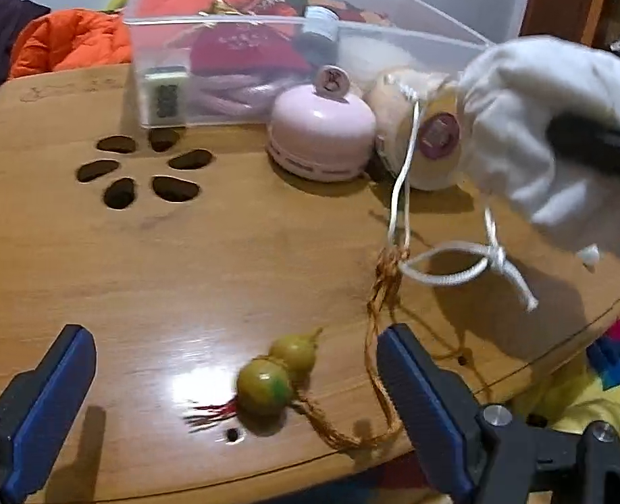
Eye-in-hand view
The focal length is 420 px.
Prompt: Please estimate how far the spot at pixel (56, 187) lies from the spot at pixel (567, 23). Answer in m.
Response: About 2.508 m, straight-line.

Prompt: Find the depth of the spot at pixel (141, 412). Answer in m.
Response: Roughly 0.123 m.

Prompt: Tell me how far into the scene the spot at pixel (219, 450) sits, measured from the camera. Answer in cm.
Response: It's roughly 12.1 cm from the lens.

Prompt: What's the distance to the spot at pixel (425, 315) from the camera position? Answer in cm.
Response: 17.7 cm from the camera.

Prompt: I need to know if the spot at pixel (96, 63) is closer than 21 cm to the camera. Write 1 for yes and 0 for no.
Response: 0

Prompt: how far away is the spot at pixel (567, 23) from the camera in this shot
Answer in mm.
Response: Looks like 1711 mm.

